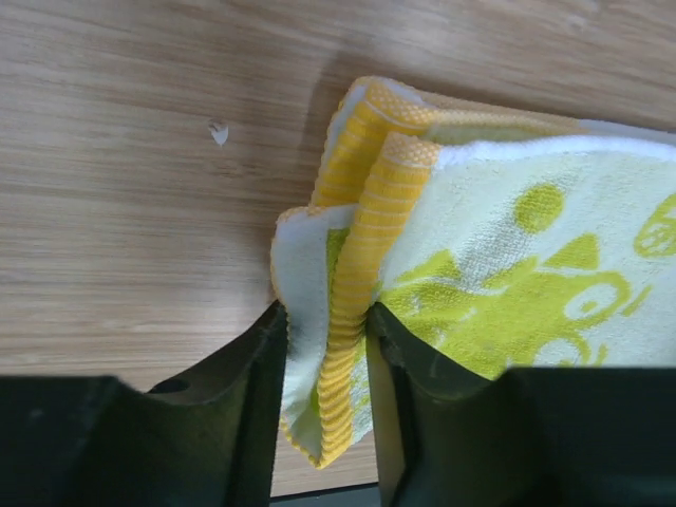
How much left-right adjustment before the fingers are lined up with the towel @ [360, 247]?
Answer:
right: 9 mm
